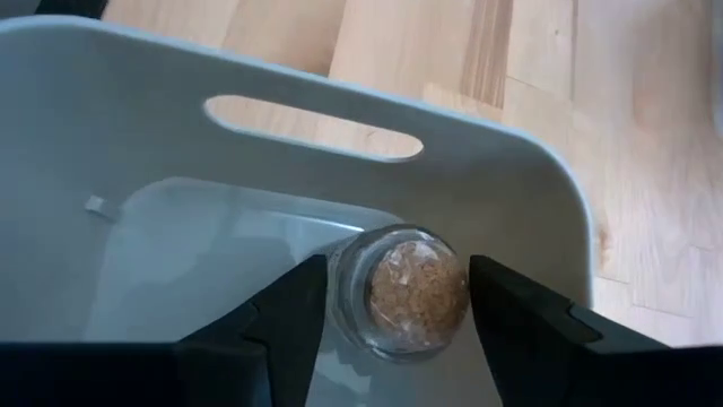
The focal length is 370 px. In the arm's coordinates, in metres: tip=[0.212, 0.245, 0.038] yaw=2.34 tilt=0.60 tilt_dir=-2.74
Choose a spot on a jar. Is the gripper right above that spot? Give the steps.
Jar: at (398, 303)
Spot straight below the gripper: (397, 266)
Error right in the image ~ -0.005 m
Error up in the image ~ -0.010 m
Image right, in the arm's axes = (cos(yaw), sin(yaw)) = (cos(2.34), sin(2.34)) = (-0.696, 0.718)
Image up, in the arm's axes = (-sin(yaw), cos(yaw)) = (-0.718, -0.696)
Move = error right * image right + error up * image up = -0.005 * (-0.696, 0.718) + (-0.010) * (-0.718, -0.696) = (0.011, 0.003) m
Goal = tip + move = (0.212, 0.245) + (0.011, 0.003) = (0.223, 0.248) m
Length of the move = sqrt(0.011**2 + 0.003**2) = 0.011 m
Lined up (within 0.02 m)? 0.011 < 0.02, so yes
